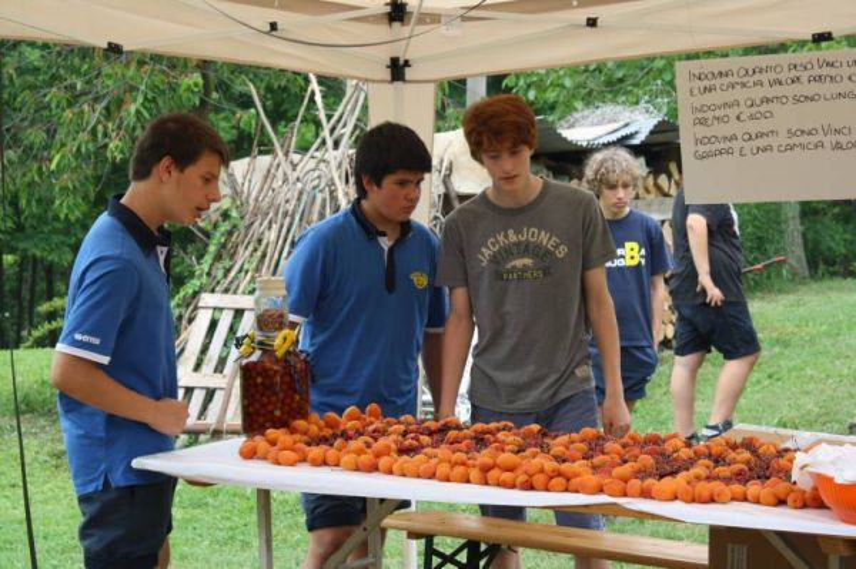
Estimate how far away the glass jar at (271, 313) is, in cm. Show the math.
Endpoints: (271, 276), (271, 343)
Physical size ≈ 15.9 cm
Apparent size = 343 - 276 = 67 px
Focal length ≈ 1300 px
Depth = focal length · physical size / apparent size = 1300 · 15.9 / 67 = 308.5 cm
